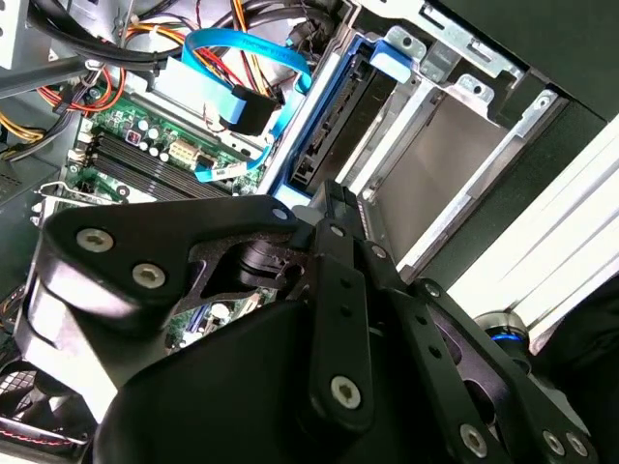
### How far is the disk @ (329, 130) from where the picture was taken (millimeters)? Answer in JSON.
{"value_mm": 174}

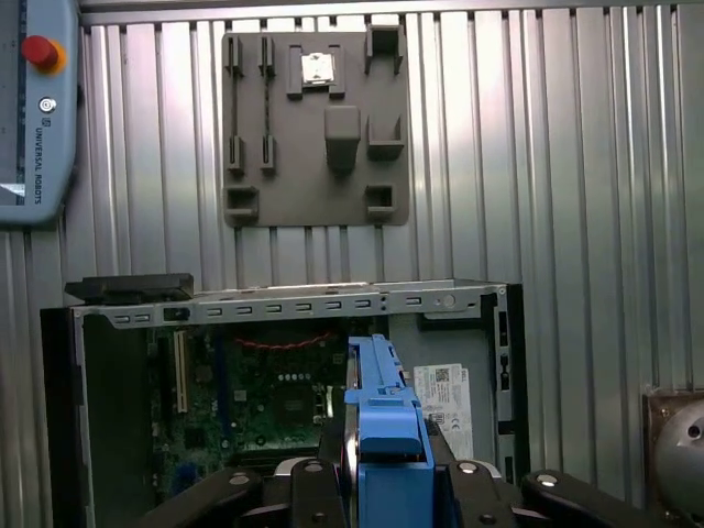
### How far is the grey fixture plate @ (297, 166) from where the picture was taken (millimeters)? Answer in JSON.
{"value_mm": 487}

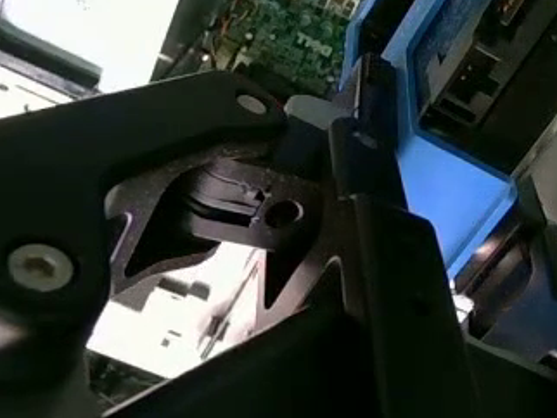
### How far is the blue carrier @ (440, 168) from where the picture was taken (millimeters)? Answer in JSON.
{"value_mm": 133}

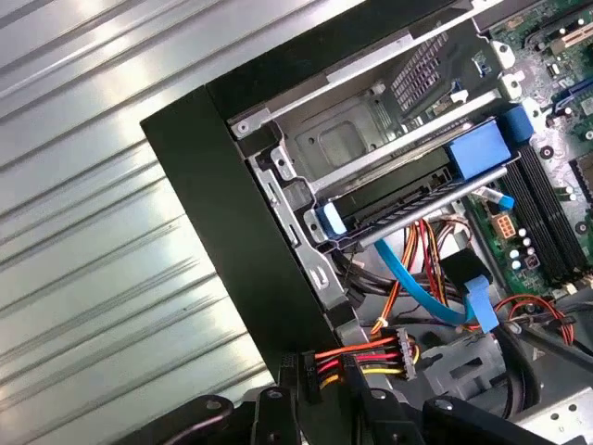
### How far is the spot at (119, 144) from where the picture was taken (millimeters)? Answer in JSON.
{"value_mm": 346}

